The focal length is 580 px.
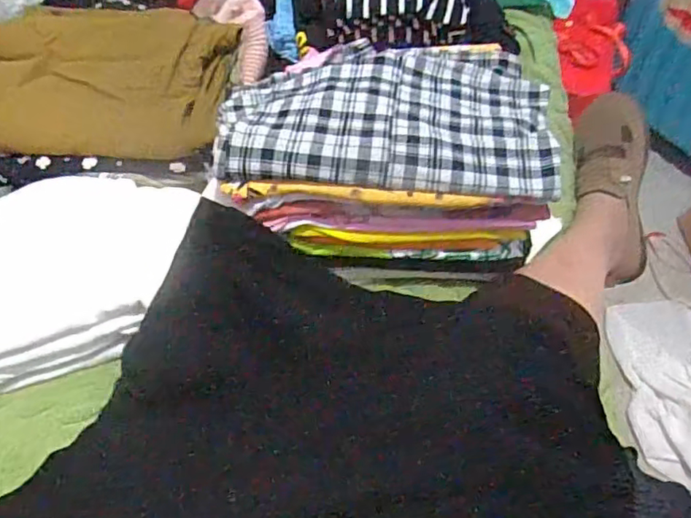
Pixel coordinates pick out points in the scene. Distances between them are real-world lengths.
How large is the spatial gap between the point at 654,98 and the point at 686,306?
429 mm

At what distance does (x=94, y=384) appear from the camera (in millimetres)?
520

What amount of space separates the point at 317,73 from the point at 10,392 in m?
0.421

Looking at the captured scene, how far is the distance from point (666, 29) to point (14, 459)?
1248mm

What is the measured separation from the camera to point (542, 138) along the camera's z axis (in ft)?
1.653

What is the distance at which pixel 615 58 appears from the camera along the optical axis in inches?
43.75

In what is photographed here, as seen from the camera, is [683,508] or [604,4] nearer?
[683,508]

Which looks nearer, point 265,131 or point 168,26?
point 265,131

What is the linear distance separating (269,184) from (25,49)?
314mm

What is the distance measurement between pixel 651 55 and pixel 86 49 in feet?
3.467

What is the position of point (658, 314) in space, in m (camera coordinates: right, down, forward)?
(0.545, 0.096, 1.019)

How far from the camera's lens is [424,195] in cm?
48.9

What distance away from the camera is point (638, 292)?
1097mm

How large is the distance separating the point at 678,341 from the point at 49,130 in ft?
3.281

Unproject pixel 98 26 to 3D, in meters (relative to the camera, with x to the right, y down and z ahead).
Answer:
(-0.255, -0.240, 0.586)

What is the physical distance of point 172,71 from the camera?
0.592 meters

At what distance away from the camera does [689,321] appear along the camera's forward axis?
102.2 centimetres

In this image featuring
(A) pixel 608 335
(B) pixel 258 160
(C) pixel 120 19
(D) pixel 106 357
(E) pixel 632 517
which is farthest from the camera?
(A) pixel 608 335

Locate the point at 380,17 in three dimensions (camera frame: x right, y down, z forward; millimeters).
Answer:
(36, -250, 595)

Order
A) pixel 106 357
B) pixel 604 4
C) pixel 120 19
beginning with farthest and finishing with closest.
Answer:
pixel 604 4 → pixel 120 19 → pixel 106 357

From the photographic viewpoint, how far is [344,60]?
0.567 meters

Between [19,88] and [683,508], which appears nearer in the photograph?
[683,508]

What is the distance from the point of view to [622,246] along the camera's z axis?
65.8 centimetres
